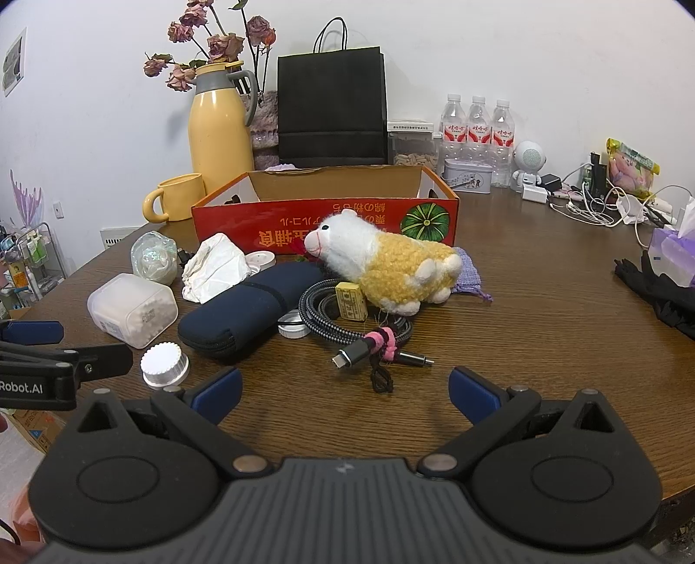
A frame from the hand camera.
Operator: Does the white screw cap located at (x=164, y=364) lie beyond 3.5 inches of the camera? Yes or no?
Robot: yes
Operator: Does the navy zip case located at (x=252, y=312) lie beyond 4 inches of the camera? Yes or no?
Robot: yes
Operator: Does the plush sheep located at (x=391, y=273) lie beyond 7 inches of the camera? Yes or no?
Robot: yes
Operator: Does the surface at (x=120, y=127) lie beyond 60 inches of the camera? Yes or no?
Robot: no
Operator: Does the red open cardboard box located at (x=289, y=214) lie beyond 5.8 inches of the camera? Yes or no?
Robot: yes
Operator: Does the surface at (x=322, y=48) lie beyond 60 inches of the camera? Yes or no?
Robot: no
